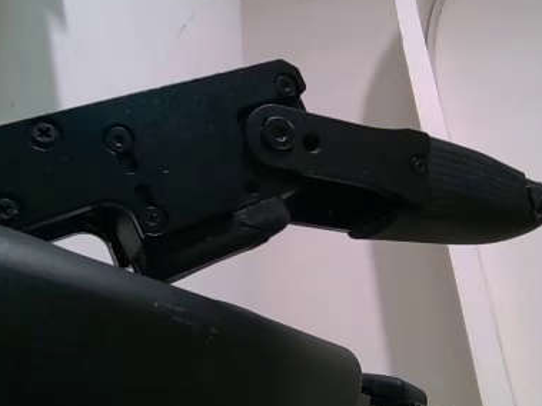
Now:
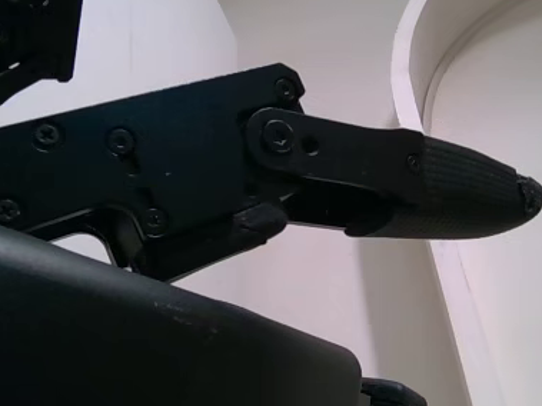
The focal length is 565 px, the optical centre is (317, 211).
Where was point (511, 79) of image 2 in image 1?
out of view
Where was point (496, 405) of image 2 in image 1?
[481, 303]
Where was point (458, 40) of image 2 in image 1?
out of view
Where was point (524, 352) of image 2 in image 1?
[515, 261]
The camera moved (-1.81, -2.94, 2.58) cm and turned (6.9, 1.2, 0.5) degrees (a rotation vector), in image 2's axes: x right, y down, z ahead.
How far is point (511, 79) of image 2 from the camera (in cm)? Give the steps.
Match in image 1: out of view, so can't triangulate
Depth by eye ~ 110.1 cm
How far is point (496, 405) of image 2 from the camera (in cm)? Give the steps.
Match in image 1: (481, 303)
Lens distortion: small
With the camera's turn undone = (481, 303) rotated by (-6.9, -1.2, -0.5) degrees = (474, 372)
Parallax in y = 372 - 405 = -33 px
Pixels from centre = 372 - 211 = 161 px
Depth = (focal length * move down - pixels from centre * move ahead) / parallax = (565 * (-2.94) - 161 * 2.58) / (-33) = (-1661.1 - 415.38) / (-33) = -2076.48 / (-33) = 62.9 cm
